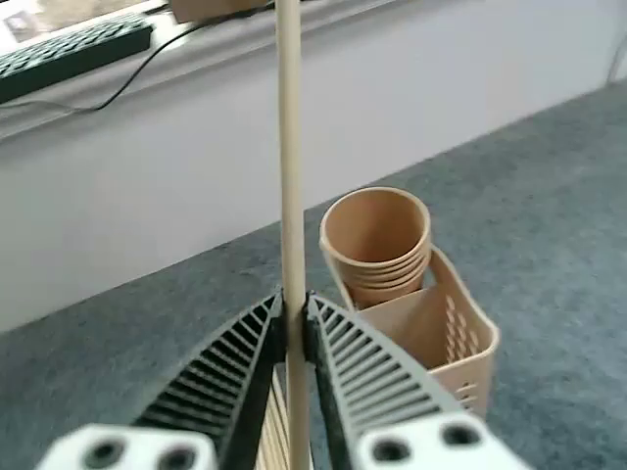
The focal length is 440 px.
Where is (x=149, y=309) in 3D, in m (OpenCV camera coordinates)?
(-0.218, 0.099, 0.588)

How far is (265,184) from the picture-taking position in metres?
0.642

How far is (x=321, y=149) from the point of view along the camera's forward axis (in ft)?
2.107

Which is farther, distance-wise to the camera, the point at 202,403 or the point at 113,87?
the point at 113,87

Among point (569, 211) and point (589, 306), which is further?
point (569, 211)

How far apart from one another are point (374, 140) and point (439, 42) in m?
0.155

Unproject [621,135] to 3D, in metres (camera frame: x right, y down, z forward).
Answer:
(0.432, -0.139, 0.620)

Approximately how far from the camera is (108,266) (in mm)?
627

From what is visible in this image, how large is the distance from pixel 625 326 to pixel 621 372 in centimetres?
5.1

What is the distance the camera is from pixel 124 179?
562mm

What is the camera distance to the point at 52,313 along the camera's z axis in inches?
24.60

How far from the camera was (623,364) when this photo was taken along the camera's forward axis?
0.393m

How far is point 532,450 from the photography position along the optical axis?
14.15 inches

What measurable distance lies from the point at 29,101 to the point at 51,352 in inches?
12.29

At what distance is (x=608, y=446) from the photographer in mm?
349

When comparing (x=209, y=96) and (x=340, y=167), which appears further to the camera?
(x=340, y=167)

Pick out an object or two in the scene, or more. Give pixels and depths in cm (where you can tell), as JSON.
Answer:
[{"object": "basket", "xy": [451, 339]}, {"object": "pale wall", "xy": [175, 175], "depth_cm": 58.3}, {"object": "single wooden chopstick", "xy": [287, 146]}, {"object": "cups", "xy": [378, 235]}]

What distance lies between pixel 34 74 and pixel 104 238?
225mm
